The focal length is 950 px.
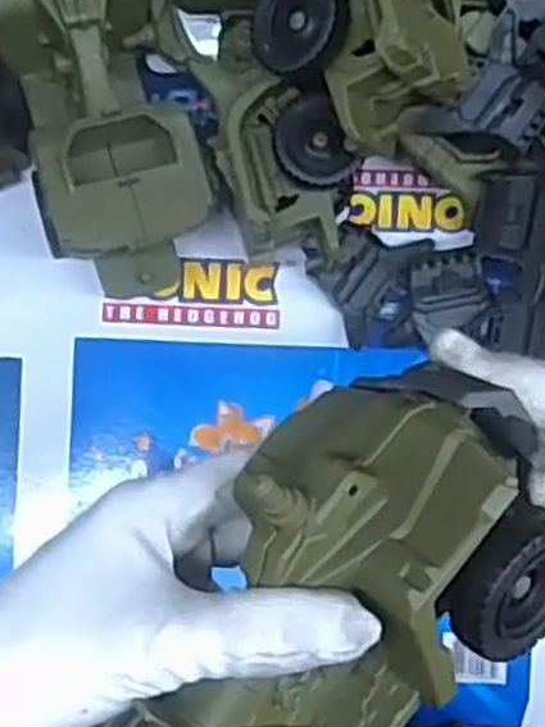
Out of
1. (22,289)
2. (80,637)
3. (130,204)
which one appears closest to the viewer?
(80,637)

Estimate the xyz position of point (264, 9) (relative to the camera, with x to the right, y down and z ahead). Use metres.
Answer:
(-0.004, -0.152, 0.437)

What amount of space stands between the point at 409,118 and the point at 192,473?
260 mm

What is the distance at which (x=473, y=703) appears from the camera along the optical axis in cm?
51.0

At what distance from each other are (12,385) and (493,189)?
27.3 cm

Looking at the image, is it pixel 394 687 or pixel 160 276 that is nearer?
pixel 394 687

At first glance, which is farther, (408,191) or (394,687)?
(408,191)

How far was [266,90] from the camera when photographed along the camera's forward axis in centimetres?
46.7

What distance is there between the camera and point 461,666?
0.506m

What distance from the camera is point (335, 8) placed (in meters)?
0.420

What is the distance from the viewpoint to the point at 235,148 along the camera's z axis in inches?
18.22

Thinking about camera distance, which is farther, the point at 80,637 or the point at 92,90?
the point at 92,90

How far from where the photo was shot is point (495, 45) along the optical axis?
0.488m

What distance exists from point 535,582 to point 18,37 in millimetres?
359

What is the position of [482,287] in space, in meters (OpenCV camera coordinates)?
(0.108, -0.037, 0.507)

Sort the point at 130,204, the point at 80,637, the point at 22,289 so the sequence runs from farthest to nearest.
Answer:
the point at 22,289 → the point at 130,204 → the point at 80,637

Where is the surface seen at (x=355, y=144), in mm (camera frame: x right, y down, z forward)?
(36, -95, 440)

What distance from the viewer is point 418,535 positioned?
243 mm

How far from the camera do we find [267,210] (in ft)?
1.534

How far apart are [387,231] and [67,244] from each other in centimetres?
17.8

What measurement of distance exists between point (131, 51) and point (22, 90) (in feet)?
0.195

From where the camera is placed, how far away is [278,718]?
0.267 m

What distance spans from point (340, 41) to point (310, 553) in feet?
0.850
